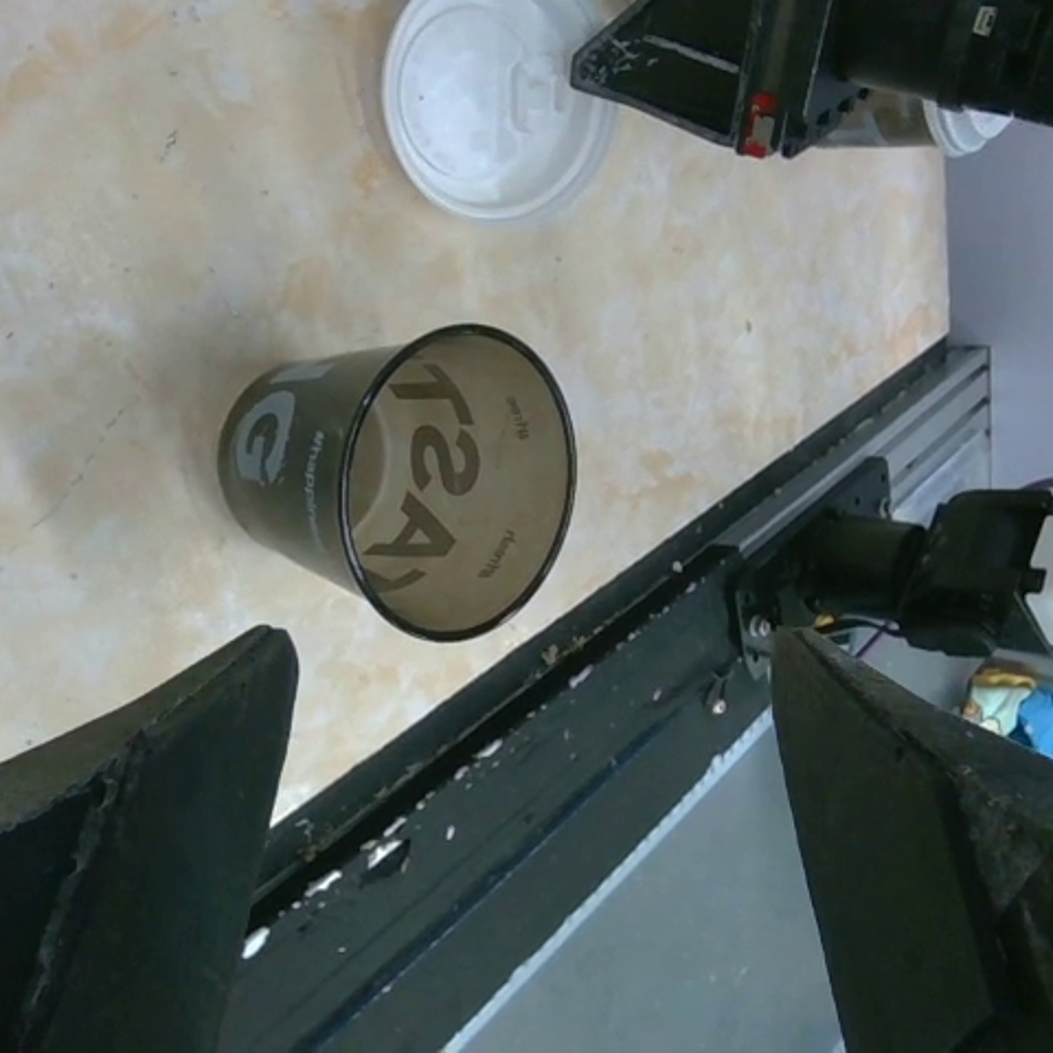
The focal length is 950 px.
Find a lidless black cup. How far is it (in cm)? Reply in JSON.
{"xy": [400, 448], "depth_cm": 33.5}
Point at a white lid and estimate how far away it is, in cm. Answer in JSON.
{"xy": [496, 132], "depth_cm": 35.6}
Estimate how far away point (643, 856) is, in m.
0.513
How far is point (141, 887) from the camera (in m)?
0.091
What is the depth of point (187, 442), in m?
0.302
